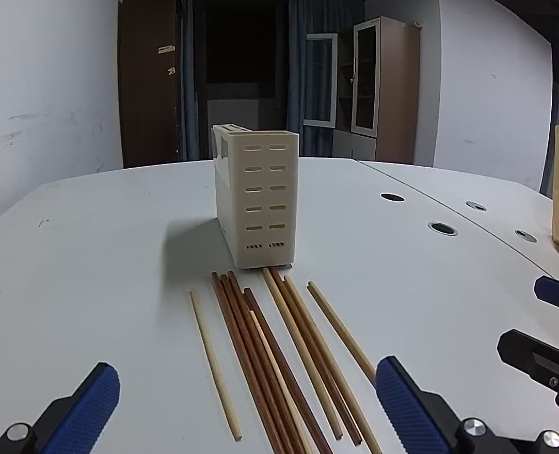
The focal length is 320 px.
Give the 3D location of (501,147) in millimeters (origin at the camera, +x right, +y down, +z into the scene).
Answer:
(2050, -822, 2334)

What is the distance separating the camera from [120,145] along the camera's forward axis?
84.18 inches

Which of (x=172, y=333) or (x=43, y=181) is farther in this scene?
(x=43, y=181)

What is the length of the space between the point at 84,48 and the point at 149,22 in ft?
2.690

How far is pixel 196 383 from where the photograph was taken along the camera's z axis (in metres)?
0.219

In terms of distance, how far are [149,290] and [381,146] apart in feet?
7.953

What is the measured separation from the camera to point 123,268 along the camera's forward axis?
0.379m

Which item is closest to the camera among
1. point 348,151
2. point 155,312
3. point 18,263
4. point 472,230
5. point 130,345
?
point 130,345

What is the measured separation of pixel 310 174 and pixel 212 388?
77.1 cm

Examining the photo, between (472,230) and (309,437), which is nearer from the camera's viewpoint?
(309,437)

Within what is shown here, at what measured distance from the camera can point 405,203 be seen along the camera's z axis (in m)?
0.728

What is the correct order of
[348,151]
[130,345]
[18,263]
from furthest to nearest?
[348,151]
[18,263]
[130,345]

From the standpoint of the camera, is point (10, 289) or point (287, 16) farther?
point (287, 16)

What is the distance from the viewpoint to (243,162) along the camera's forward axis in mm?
324

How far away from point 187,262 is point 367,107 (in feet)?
8.203

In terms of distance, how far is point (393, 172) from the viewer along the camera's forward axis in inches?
42.08

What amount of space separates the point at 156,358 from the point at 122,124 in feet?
7.814

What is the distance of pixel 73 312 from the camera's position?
0.931ft

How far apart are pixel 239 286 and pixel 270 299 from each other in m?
0.041

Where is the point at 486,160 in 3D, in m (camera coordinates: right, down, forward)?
(1.845, -0.669, 2.354)

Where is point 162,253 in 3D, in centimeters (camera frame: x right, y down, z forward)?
(-16.1, 3.4, 41.9)

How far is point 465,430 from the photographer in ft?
0.192

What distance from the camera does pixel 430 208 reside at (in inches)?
27.91
